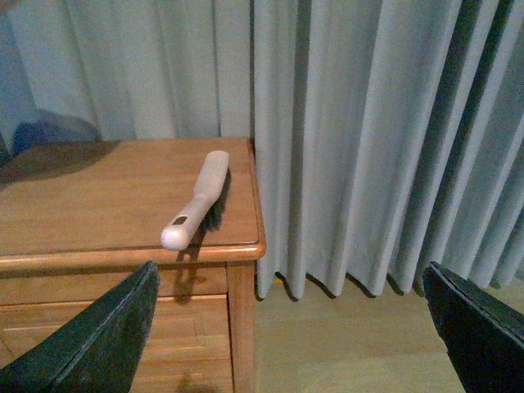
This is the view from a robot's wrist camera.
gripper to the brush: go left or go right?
left
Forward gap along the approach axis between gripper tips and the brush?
approx. 0.233 m
